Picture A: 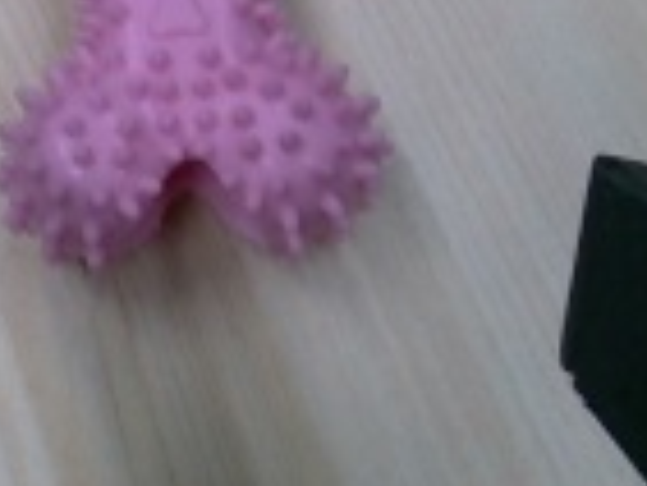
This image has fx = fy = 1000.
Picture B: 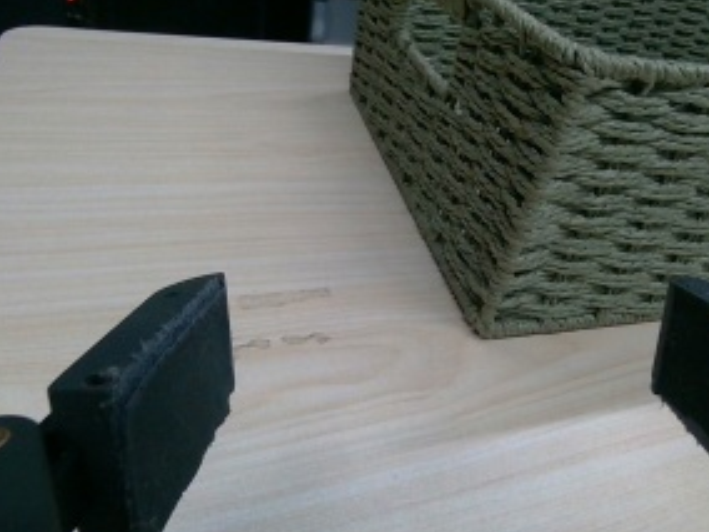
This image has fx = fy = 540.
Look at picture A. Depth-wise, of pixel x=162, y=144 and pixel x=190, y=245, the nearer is pixel x=162, y=144.
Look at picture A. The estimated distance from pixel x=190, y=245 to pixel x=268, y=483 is 3.9 cm.
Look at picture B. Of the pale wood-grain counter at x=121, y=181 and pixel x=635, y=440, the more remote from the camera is the pale wood-grain counter at x=121, y=181.
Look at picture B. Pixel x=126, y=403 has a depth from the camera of 6.7 cm.
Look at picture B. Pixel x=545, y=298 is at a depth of 23.1 cm.
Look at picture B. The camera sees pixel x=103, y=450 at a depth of 6.7 cm.
